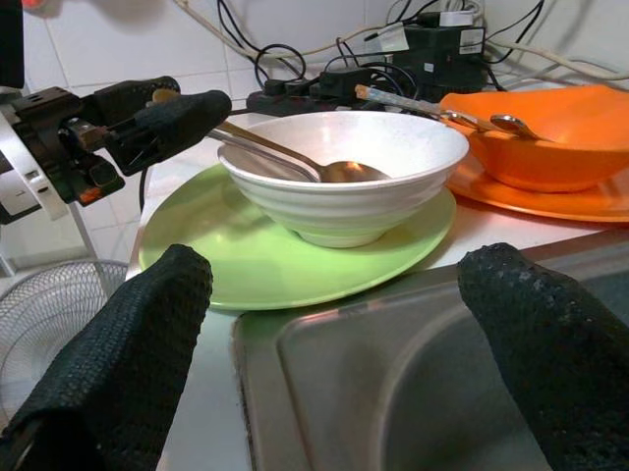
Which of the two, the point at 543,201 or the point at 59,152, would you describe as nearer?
the point at 59,152

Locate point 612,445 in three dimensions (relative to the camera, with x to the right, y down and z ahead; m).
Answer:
(0.045, 0.033, 0.060)

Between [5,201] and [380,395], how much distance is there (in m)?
0.21

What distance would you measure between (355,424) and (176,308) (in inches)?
4.35

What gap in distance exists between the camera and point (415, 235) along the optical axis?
0.856 ft

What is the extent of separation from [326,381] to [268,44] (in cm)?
72.2

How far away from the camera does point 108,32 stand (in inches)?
26.79

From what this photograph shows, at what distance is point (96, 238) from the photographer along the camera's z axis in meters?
0.86

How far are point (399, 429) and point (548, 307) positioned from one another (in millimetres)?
129

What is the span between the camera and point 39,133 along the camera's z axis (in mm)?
199

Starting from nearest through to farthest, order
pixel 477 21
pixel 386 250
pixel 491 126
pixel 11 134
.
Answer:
pixel 11 134
pixel 386 250
pixel 491 126
pixel 477 21

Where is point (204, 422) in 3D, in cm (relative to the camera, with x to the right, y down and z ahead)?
(-4.4, 7.7, 15.8)

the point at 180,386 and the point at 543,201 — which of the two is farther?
the point at 543,201

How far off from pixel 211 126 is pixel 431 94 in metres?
0.51

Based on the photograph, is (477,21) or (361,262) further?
(477,21)

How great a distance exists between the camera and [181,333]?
0.08 meters

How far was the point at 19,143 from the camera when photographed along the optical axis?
191 millimetres

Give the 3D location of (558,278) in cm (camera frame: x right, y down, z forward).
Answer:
(4.7, 0.9, 7.6)

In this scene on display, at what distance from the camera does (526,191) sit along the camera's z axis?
12.84 inches

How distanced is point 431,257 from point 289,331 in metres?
0.11

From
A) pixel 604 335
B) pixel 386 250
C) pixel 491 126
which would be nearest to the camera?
pixel 604 335

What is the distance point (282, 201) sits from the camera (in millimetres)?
211

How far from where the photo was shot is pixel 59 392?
0.175 feet
